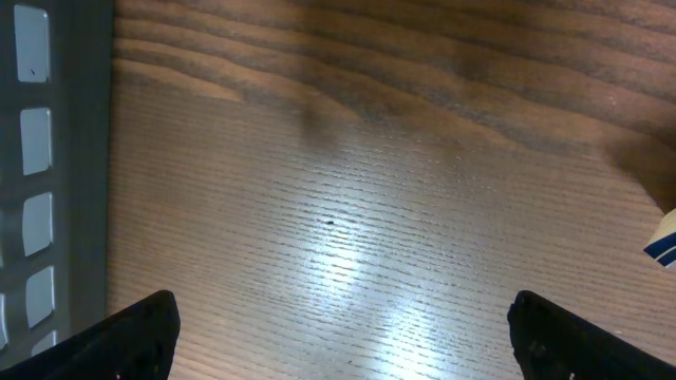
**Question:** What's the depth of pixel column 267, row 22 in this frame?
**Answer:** Its depth is about 16.2 cm.

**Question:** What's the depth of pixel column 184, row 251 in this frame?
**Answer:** Its depth is about 19.9 cm.

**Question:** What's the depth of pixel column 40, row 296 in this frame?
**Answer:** Its depth is about 16.9 cm.

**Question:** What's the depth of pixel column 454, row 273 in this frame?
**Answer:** Its depth is about 17.7 cm.

